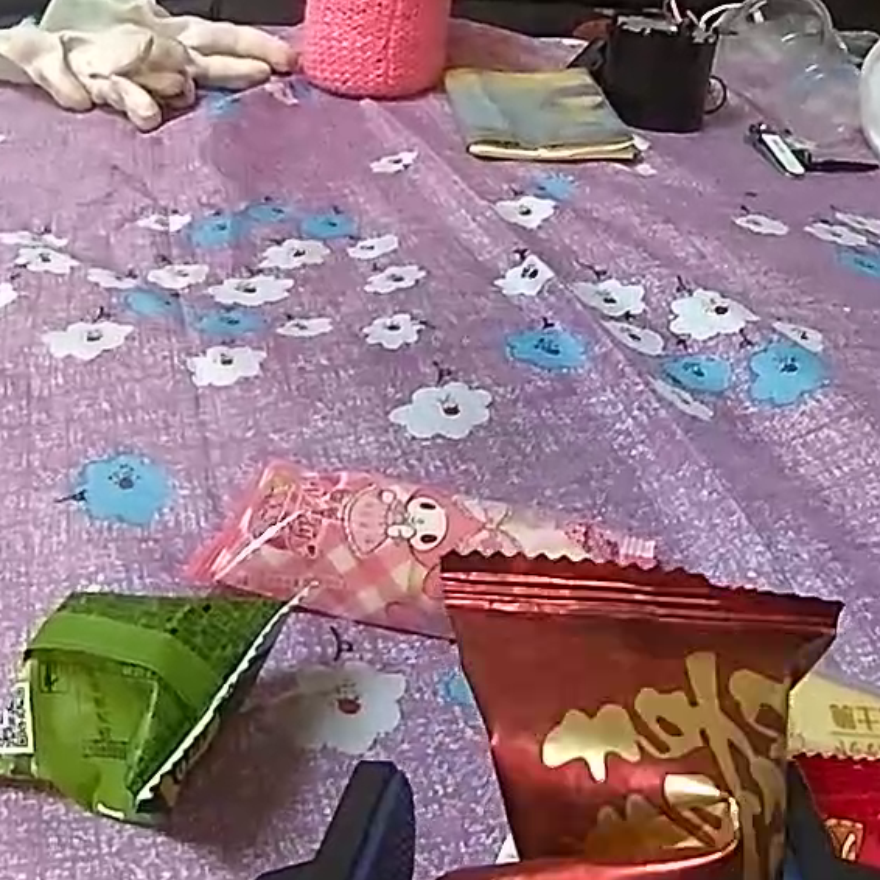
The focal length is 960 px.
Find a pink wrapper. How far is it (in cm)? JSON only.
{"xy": [350, 540], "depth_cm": 19.0}
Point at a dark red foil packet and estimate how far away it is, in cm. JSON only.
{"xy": [649, 736], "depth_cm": 10.5}
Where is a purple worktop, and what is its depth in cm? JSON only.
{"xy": [274, 361], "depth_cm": 25.4}
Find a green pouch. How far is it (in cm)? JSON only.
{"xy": [117, 680], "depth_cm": 14.6}
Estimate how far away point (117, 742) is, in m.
0.148
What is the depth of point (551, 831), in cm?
10.3
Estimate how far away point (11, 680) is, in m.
0.170
